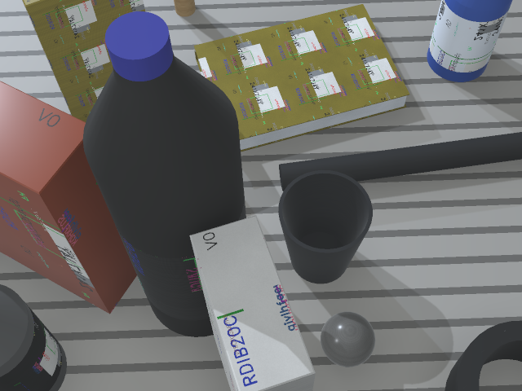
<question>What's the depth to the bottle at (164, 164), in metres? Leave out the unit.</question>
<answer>0.371</answer>
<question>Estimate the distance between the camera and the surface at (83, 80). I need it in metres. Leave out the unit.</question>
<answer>0.640</answer>
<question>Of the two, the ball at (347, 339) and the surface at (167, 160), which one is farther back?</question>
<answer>ball at (347, 339)</answer>
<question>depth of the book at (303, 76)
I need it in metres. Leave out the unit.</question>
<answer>0.688</answer>
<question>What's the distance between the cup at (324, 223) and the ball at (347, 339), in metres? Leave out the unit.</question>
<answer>0.114</answer>
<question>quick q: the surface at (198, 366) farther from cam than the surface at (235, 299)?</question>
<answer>yes</answer>
